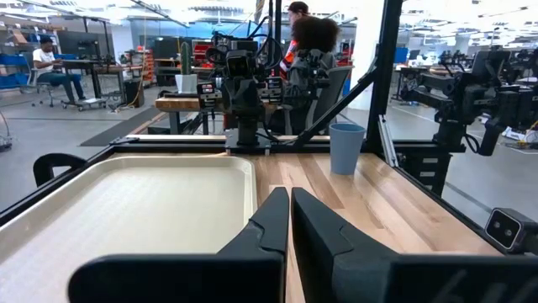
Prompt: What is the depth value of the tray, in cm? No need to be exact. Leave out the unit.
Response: 48

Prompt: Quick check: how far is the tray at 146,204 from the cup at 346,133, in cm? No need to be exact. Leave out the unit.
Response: 43

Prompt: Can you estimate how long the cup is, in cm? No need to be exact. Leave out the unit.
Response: 12

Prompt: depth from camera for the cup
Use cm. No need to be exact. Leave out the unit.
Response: 60

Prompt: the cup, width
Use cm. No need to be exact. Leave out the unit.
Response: 7

